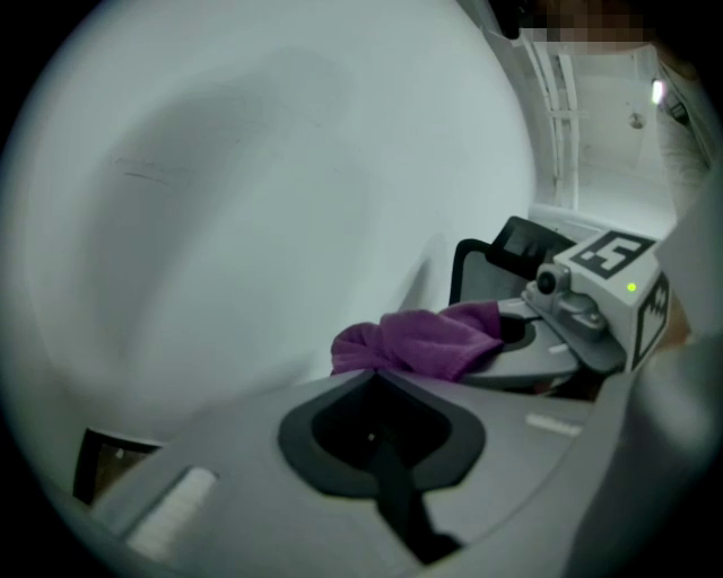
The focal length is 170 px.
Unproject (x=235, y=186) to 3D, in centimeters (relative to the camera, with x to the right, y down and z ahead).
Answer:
(-18.3, -14.6, 18.5)

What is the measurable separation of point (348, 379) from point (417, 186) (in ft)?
1.302

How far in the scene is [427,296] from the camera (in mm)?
469

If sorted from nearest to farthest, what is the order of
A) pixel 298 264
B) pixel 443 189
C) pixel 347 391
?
pixel 347 391 → pixel 298 264 → pixel 443 189

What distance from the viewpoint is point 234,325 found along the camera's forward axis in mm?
247

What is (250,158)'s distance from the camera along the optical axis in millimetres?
178

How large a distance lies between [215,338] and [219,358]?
4.3 centimetres

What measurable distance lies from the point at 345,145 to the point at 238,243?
0.767 ft

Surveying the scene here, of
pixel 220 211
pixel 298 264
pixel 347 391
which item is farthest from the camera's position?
pixel 298 264

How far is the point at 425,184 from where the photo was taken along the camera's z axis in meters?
0.348

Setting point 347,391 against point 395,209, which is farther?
point 395,209

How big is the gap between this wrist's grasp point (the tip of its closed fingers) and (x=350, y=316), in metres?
0.257

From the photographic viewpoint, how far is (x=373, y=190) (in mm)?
293

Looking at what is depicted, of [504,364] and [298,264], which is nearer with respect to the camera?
[504,364]

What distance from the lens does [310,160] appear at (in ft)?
0.726

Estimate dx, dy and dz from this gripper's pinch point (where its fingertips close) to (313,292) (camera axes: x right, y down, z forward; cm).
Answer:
(-10.3, -4.8, 19.5)

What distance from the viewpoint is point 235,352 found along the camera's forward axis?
0.846 feet

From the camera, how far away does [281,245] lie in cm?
25.1

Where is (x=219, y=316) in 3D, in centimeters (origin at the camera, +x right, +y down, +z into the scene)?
(-24.0, 4.4, 23.0)

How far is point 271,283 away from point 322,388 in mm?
235

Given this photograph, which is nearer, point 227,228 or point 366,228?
point 227,228

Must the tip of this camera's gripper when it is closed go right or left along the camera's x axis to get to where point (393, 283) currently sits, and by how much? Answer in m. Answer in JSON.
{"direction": "right", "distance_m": 0.058}

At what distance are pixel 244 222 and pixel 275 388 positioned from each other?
32.8 cm

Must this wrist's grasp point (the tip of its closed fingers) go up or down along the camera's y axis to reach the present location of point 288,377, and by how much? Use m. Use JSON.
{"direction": "down", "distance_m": 0.133}

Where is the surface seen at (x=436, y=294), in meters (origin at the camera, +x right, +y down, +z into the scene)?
(0.212, 0.012, 0.488)

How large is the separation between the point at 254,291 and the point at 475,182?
2.143 feet

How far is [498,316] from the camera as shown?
111 millimetres
